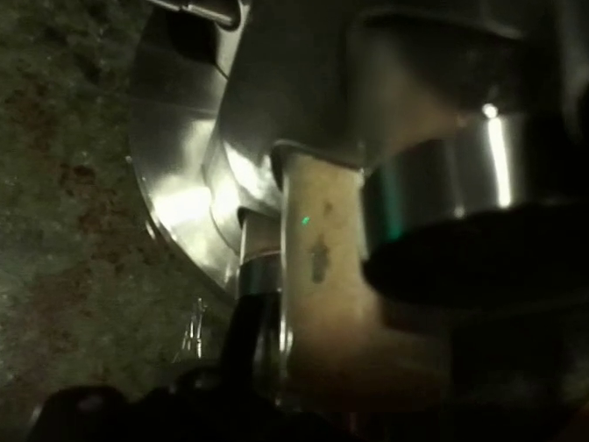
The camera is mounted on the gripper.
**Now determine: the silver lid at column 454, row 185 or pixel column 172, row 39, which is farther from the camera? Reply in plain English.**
Of the silver lid at column 454, row 185 and pixel column 172, row 39, the one with the larger depth is pixel column 172, row 39.

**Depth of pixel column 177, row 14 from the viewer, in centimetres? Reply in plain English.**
Pixel column 177, row 14 sits 26.2 cm from the camera.

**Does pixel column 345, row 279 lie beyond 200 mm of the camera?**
no

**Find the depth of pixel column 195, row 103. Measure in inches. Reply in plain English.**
Pixel column 195, row 103 is at a depth of 10.4 in.

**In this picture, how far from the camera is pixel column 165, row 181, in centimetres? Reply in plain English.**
The range from the camera to pixel column 165, row 181 is 26.2 cm.

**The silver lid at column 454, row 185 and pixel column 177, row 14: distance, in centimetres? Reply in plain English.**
Measured point to point, the silver lid at column 454, row 185 and pixel column 177, row 14 are 20.1 cm apart.

